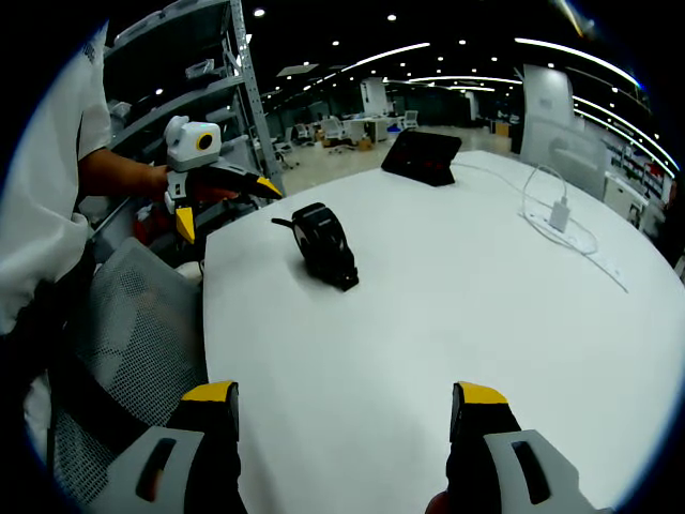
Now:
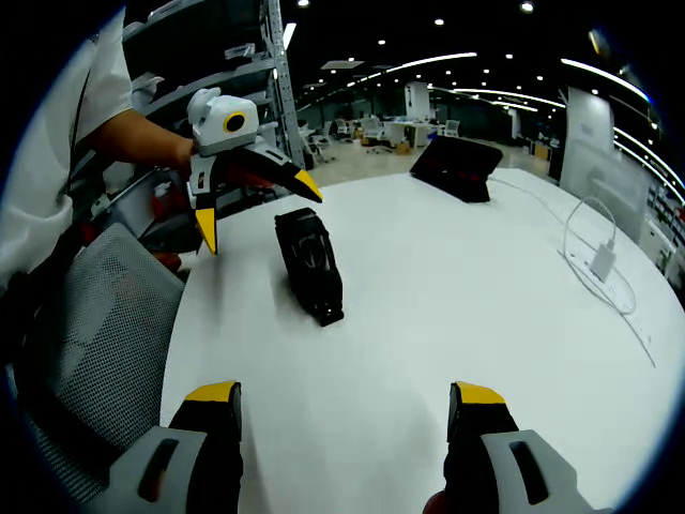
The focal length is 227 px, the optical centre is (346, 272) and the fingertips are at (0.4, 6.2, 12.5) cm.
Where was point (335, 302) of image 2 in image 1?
[350, 272]
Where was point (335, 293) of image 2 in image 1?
[349, 265]
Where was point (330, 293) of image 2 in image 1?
[348, 264]
